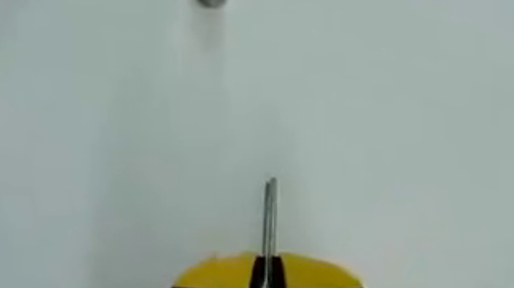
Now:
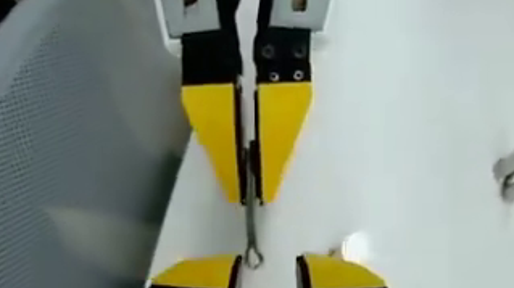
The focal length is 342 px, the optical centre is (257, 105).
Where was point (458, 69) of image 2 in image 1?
out of view
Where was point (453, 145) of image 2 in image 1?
out of view
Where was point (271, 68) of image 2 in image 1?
moved
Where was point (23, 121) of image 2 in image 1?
out of view
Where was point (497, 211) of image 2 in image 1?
[196, 17]
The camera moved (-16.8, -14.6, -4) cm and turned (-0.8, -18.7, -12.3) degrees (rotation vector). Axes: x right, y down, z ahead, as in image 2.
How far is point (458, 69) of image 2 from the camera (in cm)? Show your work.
Match in image 1: out of view, so can't triangulate
Depth by eye: about 31.6 cm
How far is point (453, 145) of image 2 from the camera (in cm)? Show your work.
Match in image 1: out of view, so can't triangulate
Depth by eye: about 27.1 cm
